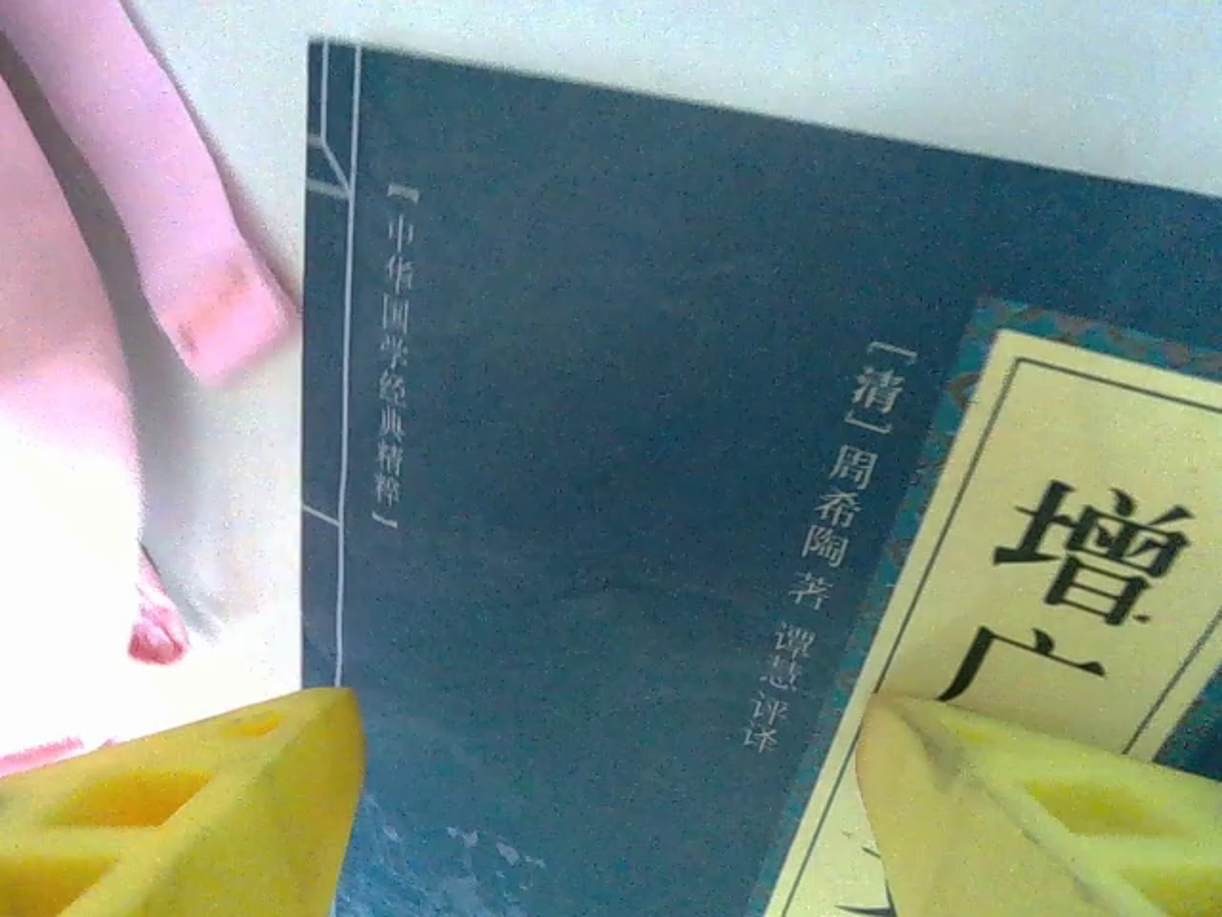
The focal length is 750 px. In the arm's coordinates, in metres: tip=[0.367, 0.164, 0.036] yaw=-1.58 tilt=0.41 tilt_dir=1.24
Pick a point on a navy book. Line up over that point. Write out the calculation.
Navy book: at (611, 497)
Spot straight below the gripper: (642, 688)
Error right in the picture ≈ -0.004 m
Error up in the picture ≈ 0.027 m
Picture right, in the arm's axes = (cos(yaw), sin(yaw)) = (cos(-1.58), sin(-1.58)) = (-0.009, -1.000)
Picture up, in the arm's axes = (-sin(yaw), cos(yaw)) = (1.000, -0.009)
Move = error right × picture right + error up × picture up = -0.004 × (-0.009, -1.000) + 0.027 × (1.000, -0.009) = (0.027, 0.004) m
Goal = tip + move = (0.367, 0.164) + (0.027, 0.004) = (0.394, 0.168) m
Length of the move = √(0.027² + 0.004²) = 0.027 m
Lined up already (within 0.02 m)? 0.027 ≥ 0.02, so no
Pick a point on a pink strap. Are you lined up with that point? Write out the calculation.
Pink strap: at (214, 291)
Spot straight below the gripper: (642, 688)
Error right in the picture ≈ -0.073 m
Error up in the picture ≈ 0.049 m
Picture right, in the arm's axes = (cos(yaw), sin(yaw)) = (cos(-1.58), sin(-1.58)) = (-0.009, -1.000)
Picture up, in the arm's axes = (-sin(yaw), cos(yaw)) = (1.000, -0.009)
Move = error right × picture right + error up × picture up = -0.073 × (-0.009, -1.000) + 0.049 × (1.000, -0.009) = (0.050, 0.073) m
Goal = tip + move = (0.367, 0.164) + (0.050, 0.073) = (0.417, 0.237) m
Length of the move = √(0.050² + 0.073²) = 0.088 m
Lined up (within 0.02 m)? 0.088 ≥ 0.02, so no
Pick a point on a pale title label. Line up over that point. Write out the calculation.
Pale title label: at (1087, 574)
Spot straight below the gripper: (642, 688)
Error right in the picture ≈ 0.049 m
Error up in the picture ≈ 0.025 m
Picture right, in the arm's axes = (cos(yaw), sin(yaw)) = (cos(-1.58), sin(-1.58)) = (-0.009, -1.000)
Picture up, in the arm's axes = (-sin(yaw), cos(yaw)) = (1.000, -0.009)
Move = error right × picture right + error up × picture up = 0.049 × (-0.009, -1.000) + 0.025 × (1.000, -0.009) = (0.025, -0.049) m
Goal = tip + move = (0.367, 0.164) + (0.025, -0.049) = (0.392, 0.115) m
Length of the move = √(0.025² + (-0.049)²) = 0.055 m
Lined up already (within 0.02 m)? 0.055 ≥ 0.02, so no
